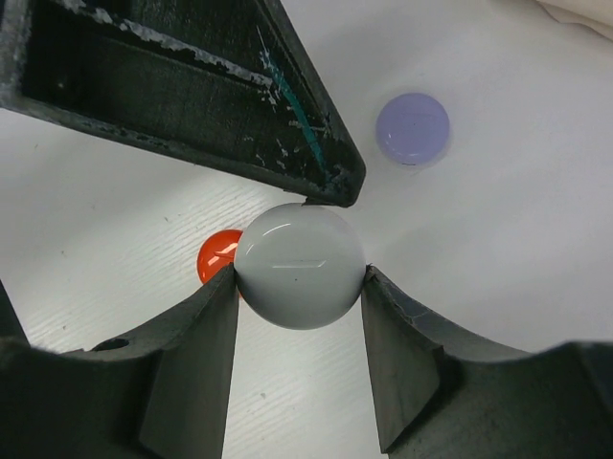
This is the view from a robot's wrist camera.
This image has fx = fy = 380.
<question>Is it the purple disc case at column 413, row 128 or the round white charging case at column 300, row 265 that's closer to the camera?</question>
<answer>The round white charging case.</answer>
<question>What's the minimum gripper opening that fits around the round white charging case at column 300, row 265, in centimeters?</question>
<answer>~4.7 centimeters.</answer>
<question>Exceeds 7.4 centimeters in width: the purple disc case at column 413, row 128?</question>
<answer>Nope.</answer>
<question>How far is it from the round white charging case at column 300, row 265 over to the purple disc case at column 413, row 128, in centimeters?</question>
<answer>~16.2 centimeters.</answer>
